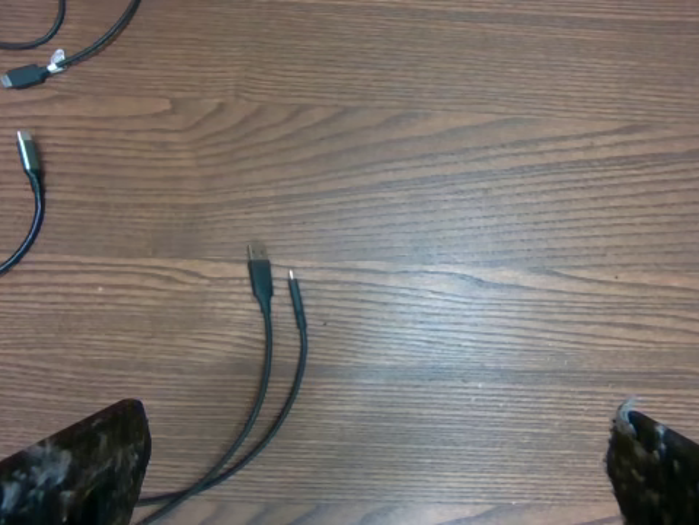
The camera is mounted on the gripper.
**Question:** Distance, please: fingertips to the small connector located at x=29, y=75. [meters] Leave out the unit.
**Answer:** 0.403

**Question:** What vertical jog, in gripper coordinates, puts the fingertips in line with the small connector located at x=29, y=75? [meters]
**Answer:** up by 0.045

